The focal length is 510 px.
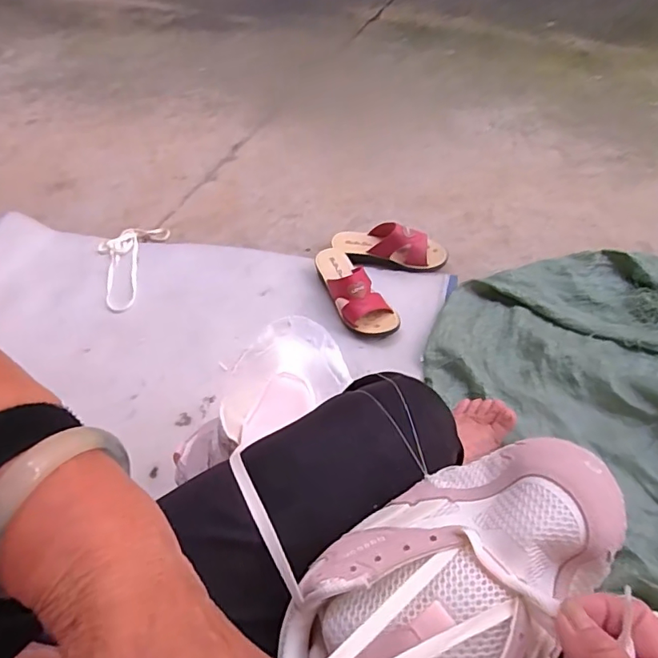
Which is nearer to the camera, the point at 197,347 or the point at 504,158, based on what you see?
the point at 197,347

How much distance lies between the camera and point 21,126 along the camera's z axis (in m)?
1.48

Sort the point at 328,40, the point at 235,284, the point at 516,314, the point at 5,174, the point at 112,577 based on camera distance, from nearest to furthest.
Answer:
the point at 112,577 < the point at 516,314 < the point at 235,284 < the point at 5,174 < the point at 328,40

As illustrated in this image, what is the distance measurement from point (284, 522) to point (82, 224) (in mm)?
1115

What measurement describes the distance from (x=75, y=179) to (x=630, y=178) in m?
1.34

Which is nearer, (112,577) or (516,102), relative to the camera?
(112,577)

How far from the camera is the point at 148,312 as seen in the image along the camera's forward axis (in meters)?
1.00

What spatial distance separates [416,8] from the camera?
1847mm

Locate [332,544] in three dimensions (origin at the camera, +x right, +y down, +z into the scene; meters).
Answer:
(0.002, 0.135, 0.320)

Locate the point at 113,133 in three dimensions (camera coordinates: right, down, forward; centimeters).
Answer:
(-62.9, -57.1, 149.0)

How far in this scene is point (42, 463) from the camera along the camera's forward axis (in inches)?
7.36

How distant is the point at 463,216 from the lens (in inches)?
44.46

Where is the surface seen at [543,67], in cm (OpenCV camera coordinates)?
(61.3, -74.8, 146.4)

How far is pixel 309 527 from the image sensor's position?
32.9cm

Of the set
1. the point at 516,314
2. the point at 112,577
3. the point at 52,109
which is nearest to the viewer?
the point at 112,577

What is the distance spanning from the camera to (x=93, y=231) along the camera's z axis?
1.19m

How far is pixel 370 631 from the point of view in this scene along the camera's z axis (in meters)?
0.24

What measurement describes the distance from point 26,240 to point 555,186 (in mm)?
1216

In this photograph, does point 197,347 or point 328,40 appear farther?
point 328,40

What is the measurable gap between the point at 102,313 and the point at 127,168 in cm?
49.5

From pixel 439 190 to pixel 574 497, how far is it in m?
1.00

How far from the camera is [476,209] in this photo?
1132 millimetres

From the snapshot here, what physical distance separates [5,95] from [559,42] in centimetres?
175.7
